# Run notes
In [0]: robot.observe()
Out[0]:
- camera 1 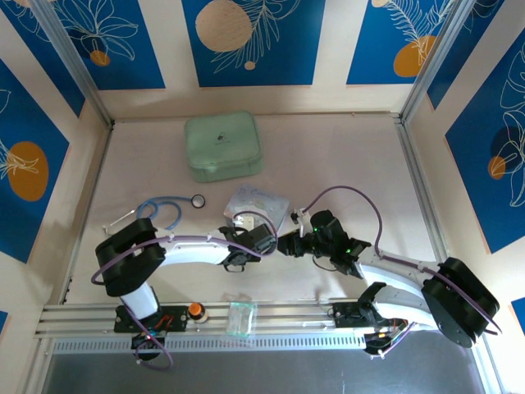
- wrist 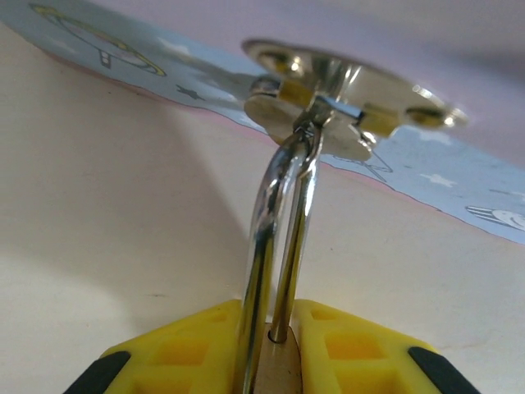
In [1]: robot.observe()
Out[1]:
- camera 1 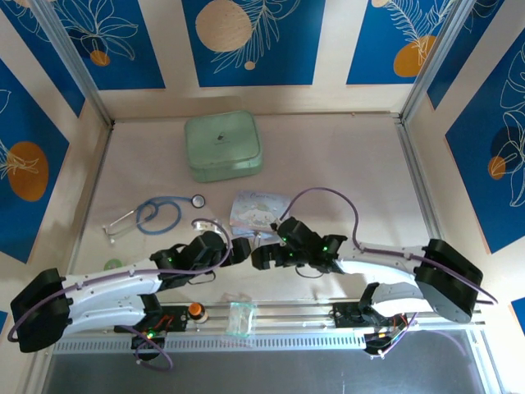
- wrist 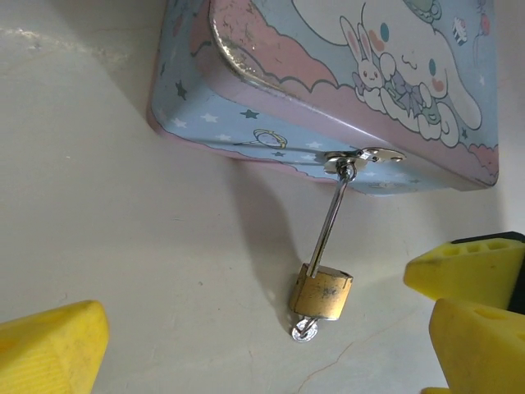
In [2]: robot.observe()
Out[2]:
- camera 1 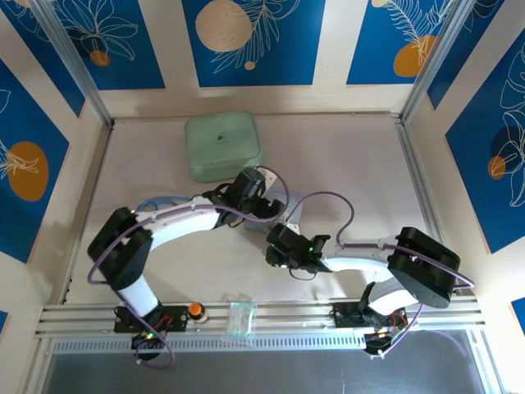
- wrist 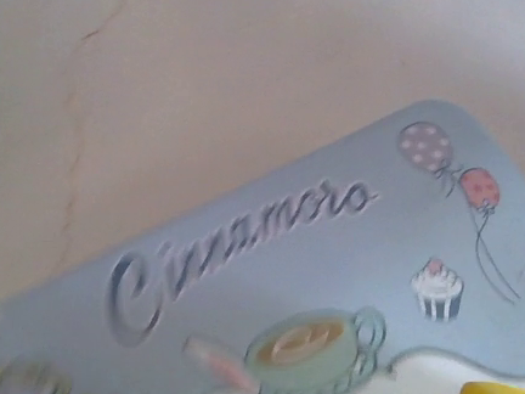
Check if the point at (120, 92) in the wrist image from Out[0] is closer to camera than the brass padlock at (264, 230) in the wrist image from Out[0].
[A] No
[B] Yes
[A]
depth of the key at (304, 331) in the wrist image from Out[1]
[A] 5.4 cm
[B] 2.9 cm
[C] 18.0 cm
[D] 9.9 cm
[C]
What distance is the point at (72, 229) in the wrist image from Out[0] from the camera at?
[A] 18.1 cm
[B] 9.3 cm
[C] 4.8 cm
[B]
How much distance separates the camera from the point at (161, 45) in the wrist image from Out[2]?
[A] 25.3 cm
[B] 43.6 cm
[A]
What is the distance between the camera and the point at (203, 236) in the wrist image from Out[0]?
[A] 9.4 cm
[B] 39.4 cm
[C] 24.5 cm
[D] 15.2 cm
[A]
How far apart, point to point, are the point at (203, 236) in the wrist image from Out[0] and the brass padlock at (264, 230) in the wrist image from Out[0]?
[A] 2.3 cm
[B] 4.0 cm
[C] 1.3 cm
[B]
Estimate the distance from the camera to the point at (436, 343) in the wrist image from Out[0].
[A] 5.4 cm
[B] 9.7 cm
[B]
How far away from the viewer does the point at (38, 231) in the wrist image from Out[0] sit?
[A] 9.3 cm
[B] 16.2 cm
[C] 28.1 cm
[A]
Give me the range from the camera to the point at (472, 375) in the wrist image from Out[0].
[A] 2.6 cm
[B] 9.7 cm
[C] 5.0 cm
[B]
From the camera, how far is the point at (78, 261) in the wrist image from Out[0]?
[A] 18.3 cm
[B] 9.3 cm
[B]
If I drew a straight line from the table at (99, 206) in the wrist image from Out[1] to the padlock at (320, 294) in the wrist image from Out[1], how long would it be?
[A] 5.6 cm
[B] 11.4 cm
[B]
